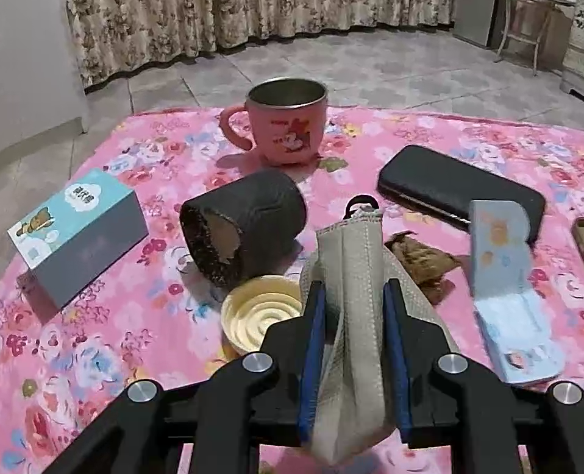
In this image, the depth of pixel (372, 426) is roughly 92 millimetres.
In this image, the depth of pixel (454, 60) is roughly 1991 millimetres.
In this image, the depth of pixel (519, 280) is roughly 240 millimetres.
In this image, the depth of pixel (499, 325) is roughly 221 millimetres.
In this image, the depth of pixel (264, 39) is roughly 2177 millimetres.
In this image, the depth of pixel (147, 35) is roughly 1837 millimetres.
